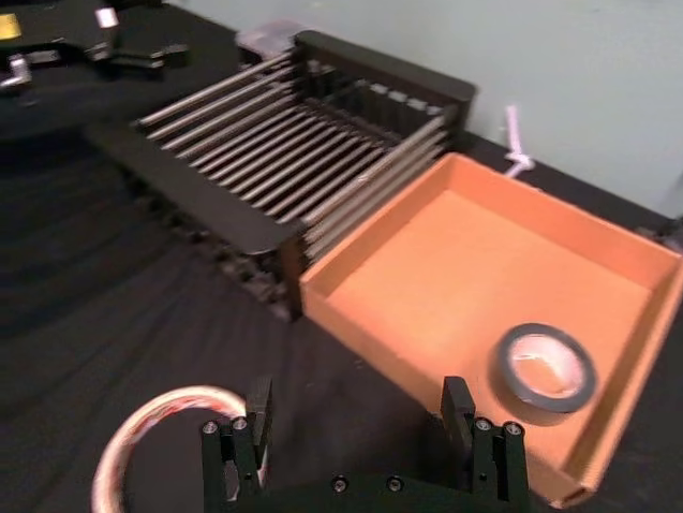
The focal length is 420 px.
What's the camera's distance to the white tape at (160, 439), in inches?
10.1 in

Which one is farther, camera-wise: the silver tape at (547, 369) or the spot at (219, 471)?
the silver tape at (547, 369)

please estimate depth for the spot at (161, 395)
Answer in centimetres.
27.7 cm

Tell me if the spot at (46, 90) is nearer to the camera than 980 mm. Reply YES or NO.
YES

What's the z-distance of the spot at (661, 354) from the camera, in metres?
0.290 m

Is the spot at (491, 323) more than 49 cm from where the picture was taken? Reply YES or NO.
NO

